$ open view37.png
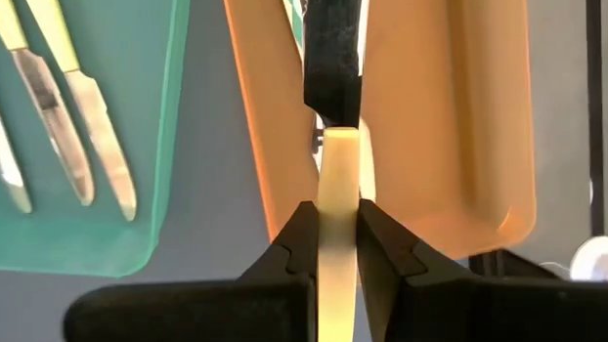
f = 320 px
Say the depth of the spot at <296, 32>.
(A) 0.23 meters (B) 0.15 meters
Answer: (A)
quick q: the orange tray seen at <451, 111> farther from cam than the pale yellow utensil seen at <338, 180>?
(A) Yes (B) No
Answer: (A)
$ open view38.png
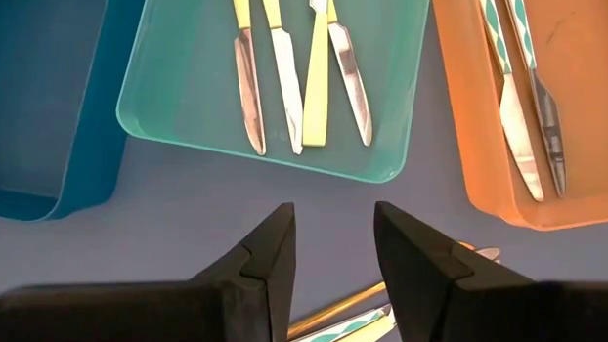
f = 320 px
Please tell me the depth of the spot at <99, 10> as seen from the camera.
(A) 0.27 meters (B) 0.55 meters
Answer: (A)
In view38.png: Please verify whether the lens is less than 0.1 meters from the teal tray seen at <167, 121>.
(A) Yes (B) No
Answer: (B)
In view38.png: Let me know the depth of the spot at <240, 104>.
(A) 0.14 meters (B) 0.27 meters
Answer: (B)
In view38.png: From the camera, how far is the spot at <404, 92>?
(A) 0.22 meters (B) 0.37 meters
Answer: (A)
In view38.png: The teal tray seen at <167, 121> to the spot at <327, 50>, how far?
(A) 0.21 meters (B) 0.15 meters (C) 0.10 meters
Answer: (B)
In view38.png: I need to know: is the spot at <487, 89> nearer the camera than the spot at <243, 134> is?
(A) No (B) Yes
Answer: (B)
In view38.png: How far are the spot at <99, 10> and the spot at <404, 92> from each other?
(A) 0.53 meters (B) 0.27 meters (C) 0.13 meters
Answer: (B)
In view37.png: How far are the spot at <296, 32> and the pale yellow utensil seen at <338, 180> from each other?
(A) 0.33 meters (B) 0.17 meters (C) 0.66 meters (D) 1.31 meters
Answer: (B)
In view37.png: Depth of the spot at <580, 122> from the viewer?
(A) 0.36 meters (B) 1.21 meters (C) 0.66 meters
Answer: (B)
